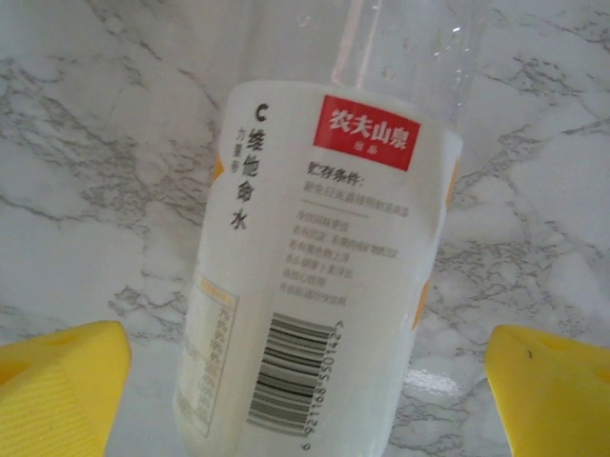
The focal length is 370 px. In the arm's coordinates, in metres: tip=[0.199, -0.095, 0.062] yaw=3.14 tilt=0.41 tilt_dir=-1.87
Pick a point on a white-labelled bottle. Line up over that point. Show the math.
White-labelled bottle: pixel (315, 276)
Going straight down, the gripper lands at: (307, 343)
Gap right in the image ~ -0.001 m
Gap up in the image ~ 0.022 m
Image right, in the arm's axes = (cos(yaw), sin(yaw)) = (cos(3.14), sin(3.14)) = (-1.000, 0.002)
Image up, in the arm's axes = (-sin(yaw), cos(yaw)) = (-0.002, -1.000)
Move = gap right * image right + gap up * image up = -0.001 * (-1.000, 0.002) + 0.022 * (-0.002, -1.000) = (0.001, -0.022) m
Target = tip + move = (0.199, -0.095) + (0.001, -0.022) = (0.200, -0.117) m
Distance to move = sqrt(0.001**2 + (-0.022)**2) = 0.022 m
Already lined up (within 0.02 m)? 0.022 >= 0.02, so no
